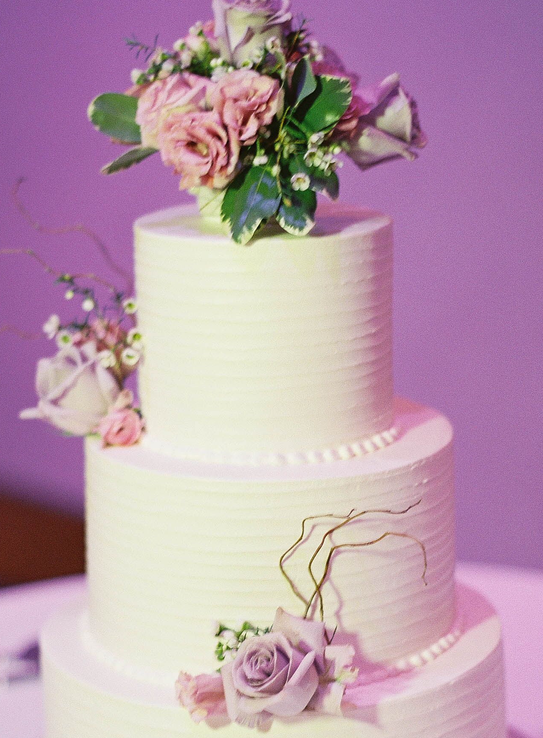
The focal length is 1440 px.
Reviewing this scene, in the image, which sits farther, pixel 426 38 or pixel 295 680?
pixel 426 38

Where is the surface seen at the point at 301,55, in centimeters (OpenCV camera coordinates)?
(4, -45, 210)

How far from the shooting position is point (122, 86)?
409 centimetres

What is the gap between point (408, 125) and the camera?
2119 millimetres

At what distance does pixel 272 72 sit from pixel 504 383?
7.59 feet

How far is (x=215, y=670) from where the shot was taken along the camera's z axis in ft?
6.82

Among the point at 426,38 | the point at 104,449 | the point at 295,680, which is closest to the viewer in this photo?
the point at 295,680

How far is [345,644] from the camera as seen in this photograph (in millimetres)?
2058

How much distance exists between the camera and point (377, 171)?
412cm

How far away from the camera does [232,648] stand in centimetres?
197

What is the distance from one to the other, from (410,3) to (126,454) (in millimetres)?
2237

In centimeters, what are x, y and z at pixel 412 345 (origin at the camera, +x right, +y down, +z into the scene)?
(41, -7, 424)

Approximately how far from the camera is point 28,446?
14.4 feet

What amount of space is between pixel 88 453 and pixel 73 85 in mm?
2041

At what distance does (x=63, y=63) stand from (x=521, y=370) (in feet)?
5.16

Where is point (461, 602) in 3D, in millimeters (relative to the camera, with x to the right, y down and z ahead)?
(322, 394, 2407)

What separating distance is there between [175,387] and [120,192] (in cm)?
211

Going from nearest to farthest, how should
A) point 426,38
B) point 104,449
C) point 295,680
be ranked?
point 295,680 → point 104,449 → point 426,38

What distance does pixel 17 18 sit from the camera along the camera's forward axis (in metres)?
4.06

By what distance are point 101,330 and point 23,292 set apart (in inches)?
82.7

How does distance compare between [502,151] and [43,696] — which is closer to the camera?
[43,696]

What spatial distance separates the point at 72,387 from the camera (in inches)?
88.1
